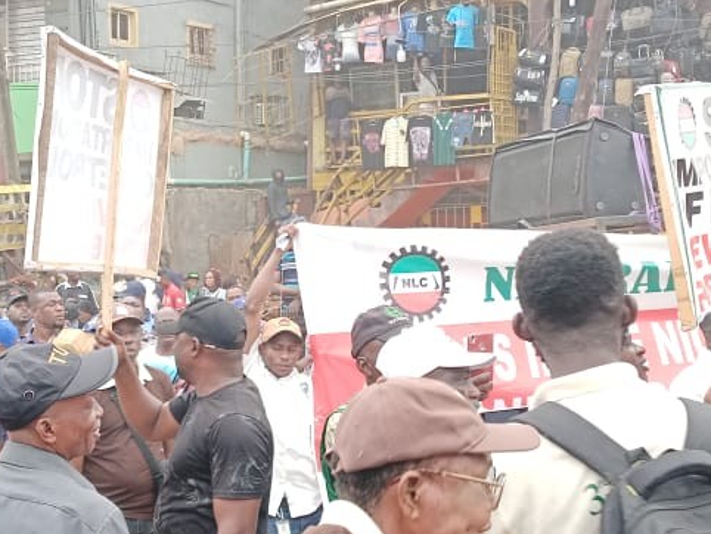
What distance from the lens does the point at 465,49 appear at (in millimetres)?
26791

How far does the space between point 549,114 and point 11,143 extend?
9.97 meters

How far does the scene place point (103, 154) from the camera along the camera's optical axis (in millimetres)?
5467

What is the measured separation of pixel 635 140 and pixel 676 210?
666cm

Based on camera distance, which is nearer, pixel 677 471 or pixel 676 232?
pixel 677 471

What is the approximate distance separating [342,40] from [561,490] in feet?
84.3

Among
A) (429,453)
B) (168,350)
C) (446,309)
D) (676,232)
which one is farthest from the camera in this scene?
(168,350)

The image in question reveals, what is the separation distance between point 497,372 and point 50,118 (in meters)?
2.57

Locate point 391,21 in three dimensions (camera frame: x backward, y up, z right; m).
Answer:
(-27.27, 5.16, 0.76)

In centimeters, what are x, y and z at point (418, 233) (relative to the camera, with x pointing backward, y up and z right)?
(-651, 17, 31)

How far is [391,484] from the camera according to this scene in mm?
2241

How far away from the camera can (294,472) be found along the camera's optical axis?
18.4 ft

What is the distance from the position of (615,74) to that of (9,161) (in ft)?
36.7

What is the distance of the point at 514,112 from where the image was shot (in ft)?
87.1

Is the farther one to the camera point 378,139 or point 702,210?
point 378,139

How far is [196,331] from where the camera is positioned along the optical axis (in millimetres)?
5004

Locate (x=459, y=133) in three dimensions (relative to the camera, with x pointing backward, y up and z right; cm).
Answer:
(-2631, 270, 211)

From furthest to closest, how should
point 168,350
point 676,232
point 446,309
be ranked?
1. point 168,350
2. point 446,309
3. point 676,232

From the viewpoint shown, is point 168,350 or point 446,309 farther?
point 168,350

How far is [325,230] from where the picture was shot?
6215mm

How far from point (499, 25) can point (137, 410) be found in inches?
866

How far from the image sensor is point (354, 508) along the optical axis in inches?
86.9

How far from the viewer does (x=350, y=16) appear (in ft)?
92.7
